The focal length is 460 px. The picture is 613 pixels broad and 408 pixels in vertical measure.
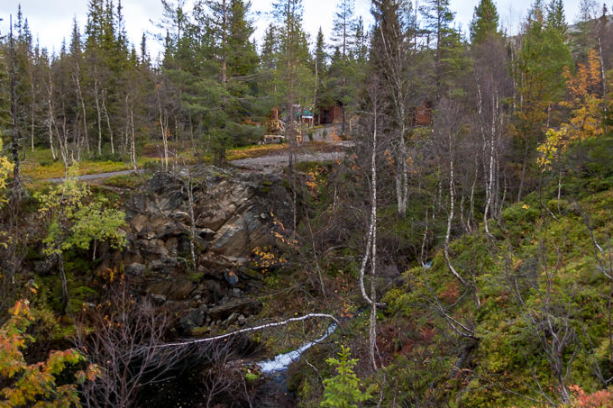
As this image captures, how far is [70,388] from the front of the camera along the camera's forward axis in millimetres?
5863

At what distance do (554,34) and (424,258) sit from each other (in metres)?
23.3

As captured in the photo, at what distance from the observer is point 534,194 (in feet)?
68.1

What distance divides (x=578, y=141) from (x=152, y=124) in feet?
95.1

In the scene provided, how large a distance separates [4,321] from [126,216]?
7762 millimetres

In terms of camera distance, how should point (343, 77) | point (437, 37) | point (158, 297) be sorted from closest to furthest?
point (158, 297) → point (437, 37) → point (343, 77)

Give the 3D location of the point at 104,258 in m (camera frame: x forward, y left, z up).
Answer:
(24.13, 10.68, -2.86)

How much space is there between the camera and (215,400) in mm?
16611

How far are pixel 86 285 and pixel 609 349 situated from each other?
76.0 feet

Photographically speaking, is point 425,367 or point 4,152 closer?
point 425,367

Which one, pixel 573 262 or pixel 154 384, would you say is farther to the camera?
pixel 154 384

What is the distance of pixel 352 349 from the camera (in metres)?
14.0

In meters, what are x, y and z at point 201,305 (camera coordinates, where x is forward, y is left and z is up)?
(23.08, 5.32, -5.17)

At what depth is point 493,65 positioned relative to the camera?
2209 centimetres

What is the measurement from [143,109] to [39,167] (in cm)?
886

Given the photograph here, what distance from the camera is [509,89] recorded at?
92.9ft

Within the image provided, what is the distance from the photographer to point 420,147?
25.2 m

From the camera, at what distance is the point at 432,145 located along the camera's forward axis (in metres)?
21.9

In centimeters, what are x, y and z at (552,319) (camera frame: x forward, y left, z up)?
(948, -514, -242)

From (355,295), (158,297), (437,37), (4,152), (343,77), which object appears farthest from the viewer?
(343,77)

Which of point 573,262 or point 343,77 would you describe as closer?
point 573,262

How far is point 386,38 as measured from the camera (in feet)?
54.1

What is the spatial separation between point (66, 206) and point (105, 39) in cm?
2769
